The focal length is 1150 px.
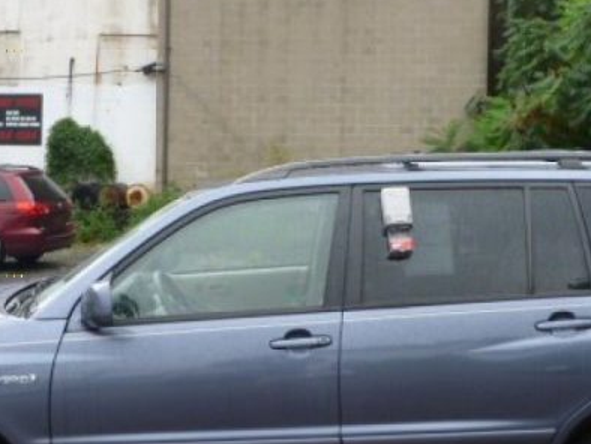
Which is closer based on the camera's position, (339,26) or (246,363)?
(246,363)

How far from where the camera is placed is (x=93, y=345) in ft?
14.9

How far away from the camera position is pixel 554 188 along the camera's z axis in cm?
486

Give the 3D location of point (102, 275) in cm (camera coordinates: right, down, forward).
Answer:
(-78, 22, 470)

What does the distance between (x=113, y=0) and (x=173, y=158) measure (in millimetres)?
3767

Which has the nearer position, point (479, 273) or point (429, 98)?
point (479, 273)

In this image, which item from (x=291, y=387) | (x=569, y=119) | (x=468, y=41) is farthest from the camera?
(x=468, y=41)

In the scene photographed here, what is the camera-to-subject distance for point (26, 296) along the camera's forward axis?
5.32 m

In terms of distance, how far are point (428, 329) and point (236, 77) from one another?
65.5 feet

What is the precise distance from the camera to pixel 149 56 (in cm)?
2487

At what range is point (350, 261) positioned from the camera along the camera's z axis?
4.71 m

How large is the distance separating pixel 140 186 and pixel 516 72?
8986 mm

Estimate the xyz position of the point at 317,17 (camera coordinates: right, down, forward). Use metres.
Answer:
(0.45, -4.20, 23.58)

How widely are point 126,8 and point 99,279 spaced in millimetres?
21188

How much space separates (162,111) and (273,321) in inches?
808

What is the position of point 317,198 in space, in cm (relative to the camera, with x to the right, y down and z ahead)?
(9, -10, 485)

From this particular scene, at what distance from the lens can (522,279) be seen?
472cm

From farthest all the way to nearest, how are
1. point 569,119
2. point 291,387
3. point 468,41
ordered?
point 468,41
point 569,119
point 291,387

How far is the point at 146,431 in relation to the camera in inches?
177

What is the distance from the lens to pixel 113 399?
14.7ft

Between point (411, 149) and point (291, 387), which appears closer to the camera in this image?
point (291, 387)

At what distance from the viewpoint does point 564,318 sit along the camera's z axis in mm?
4608

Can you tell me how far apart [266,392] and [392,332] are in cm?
55
